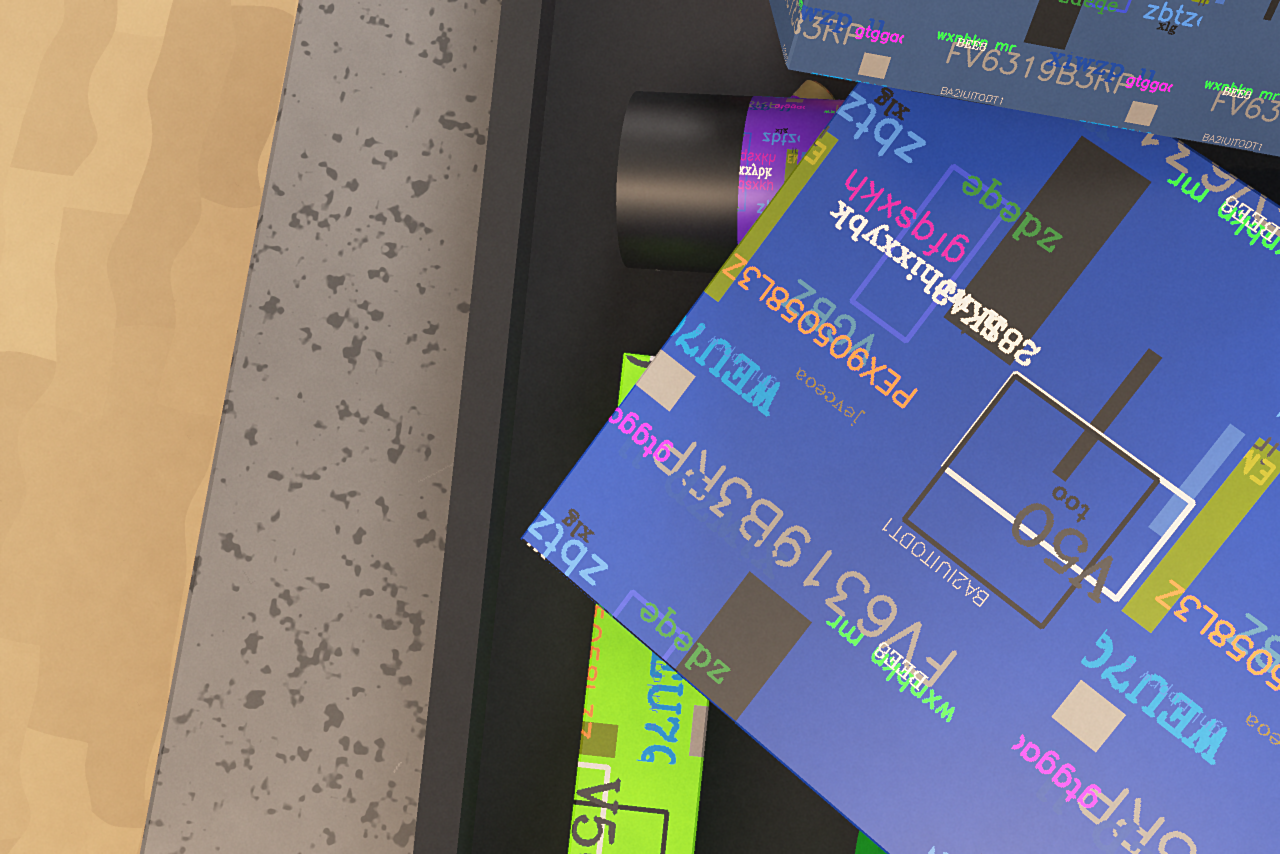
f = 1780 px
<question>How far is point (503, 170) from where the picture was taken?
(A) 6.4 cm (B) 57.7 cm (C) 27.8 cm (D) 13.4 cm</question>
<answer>(B) 57.7 cm</answer>
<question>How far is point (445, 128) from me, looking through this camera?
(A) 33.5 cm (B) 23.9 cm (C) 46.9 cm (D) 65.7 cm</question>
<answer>(D) 65.7 cm</answer>
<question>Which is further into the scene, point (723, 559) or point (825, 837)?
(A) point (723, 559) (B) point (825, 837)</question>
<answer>(B) point (825, 837)</answer>
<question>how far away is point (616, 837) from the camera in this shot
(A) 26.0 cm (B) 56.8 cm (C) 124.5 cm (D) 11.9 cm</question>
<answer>(B) 56.8 cm</answer>
